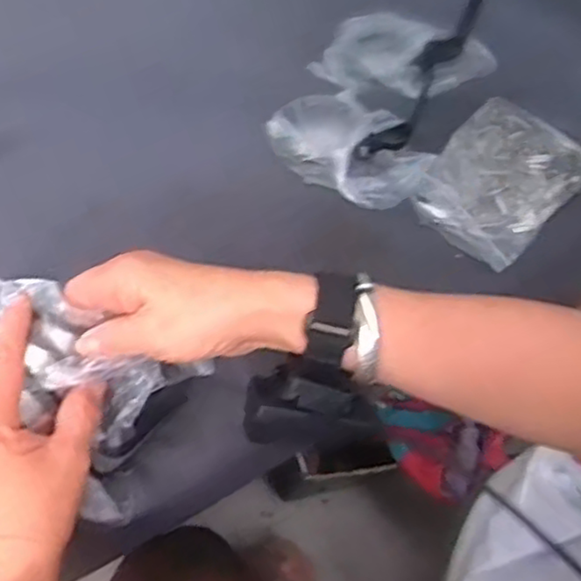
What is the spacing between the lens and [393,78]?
57.7 cm

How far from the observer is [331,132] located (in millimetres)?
561

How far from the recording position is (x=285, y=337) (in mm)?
369

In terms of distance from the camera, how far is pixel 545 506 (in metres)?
0.755

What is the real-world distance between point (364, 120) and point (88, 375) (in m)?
0.313

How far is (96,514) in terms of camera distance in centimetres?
36.8

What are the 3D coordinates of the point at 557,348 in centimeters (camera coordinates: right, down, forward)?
(12.9, 2.7, 36.6)

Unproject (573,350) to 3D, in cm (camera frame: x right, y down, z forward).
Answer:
(13.6, 2.8, 36.4)

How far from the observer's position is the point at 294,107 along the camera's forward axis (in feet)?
1.882

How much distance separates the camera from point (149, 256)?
0.375 metres

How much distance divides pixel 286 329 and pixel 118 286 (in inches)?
3.68

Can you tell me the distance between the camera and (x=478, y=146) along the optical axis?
57.9 centimetres

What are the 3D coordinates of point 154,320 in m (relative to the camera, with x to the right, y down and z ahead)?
(-0.073, 0.015, 0.357)

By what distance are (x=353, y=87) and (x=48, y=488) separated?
0.423m

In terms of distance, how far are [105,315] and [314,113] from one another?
27.6 cm

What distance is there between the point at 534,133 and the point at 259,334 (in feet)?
1.105

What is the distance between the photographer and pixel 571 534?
758 mm

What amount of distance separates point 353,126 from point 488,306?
0.230 metres
